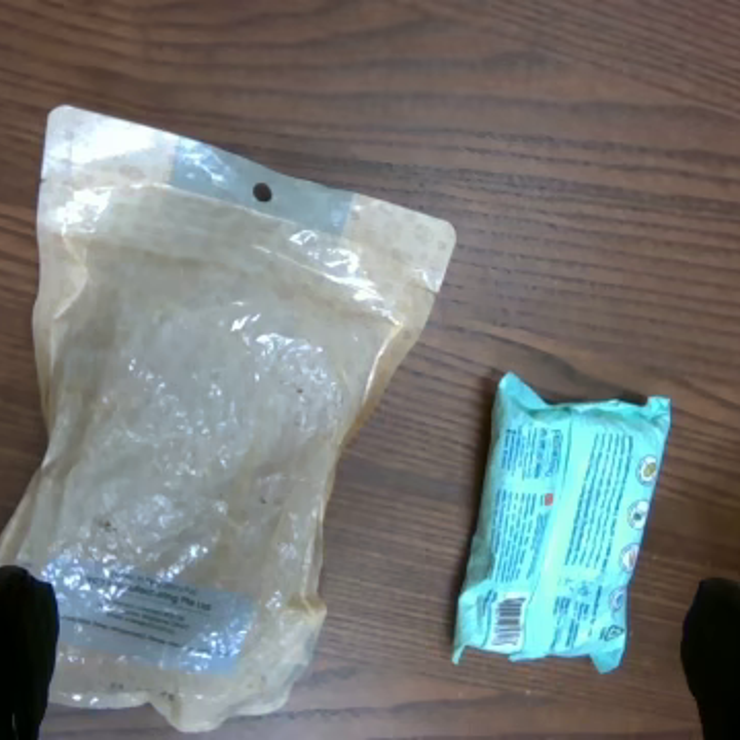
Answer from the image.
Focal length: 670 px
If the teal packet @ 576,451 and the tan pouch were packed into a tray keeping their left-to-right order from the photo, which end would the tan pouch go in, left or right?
Left
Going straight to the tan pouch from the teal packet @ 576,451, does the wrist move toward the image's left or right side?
Left
